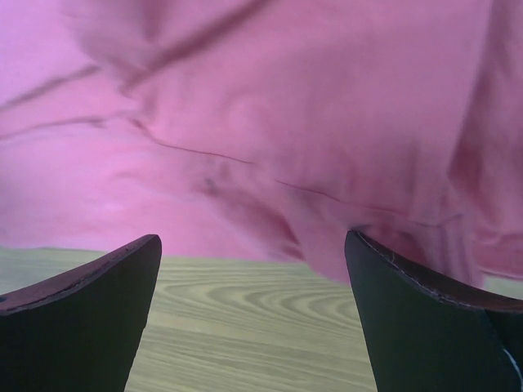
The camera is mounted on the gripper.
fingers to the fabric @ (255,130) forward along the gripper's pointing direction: 7.2 centimeters
